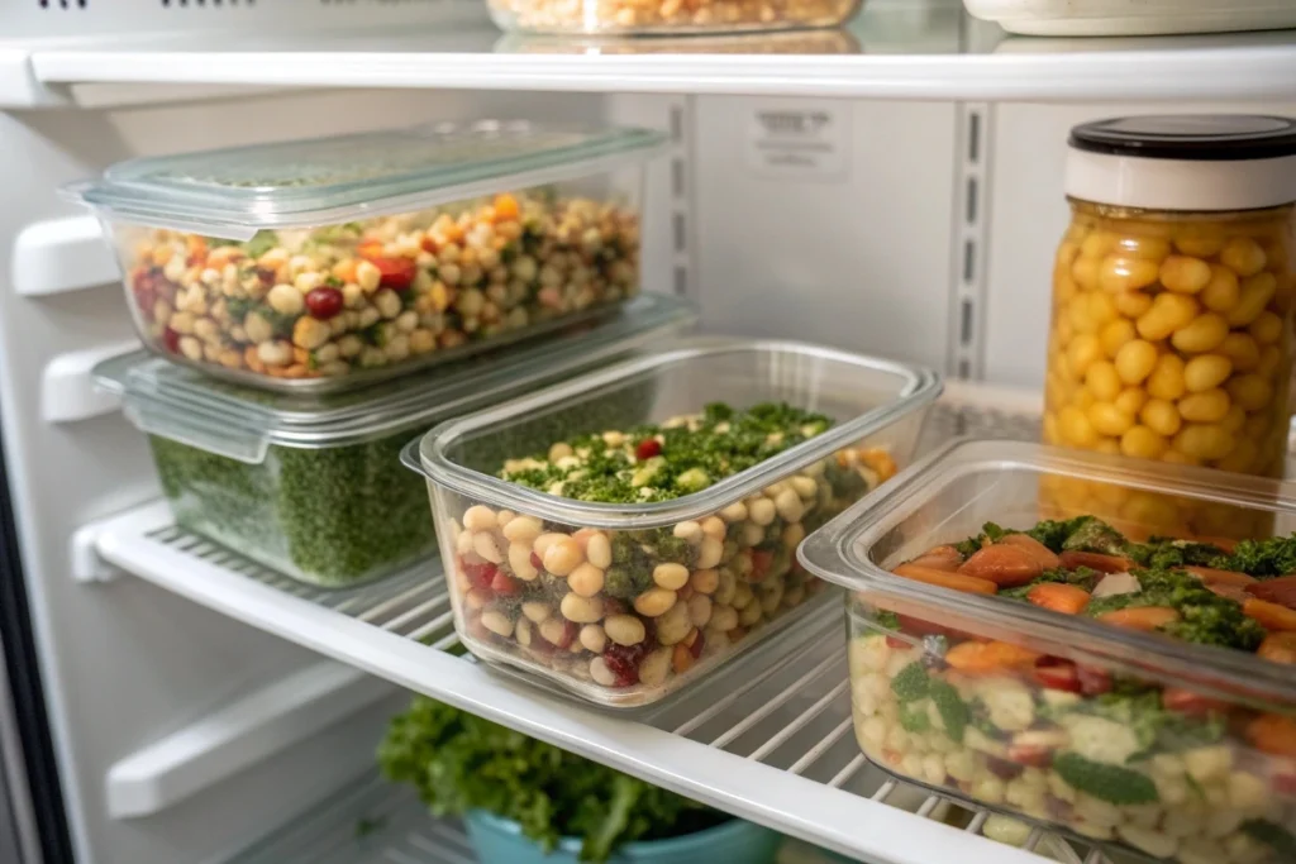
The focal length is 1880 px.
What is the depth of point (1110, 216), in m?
0.560
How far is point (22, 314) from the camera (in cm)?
64.0
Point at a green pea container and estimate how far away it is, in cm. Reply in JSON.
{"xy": [337, 444], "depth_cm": 61.3}
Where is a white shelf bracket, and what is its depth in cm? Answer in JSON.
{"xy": [239, 736], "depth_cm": 71.2}
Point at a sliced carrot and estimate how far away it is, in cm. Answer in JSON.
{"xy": [947, 580], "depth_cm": 51.1}
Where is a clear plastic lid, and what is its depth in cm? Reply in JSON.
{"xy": [368, 409], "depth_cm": 62.0}
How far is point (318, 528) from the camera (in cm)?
62.2
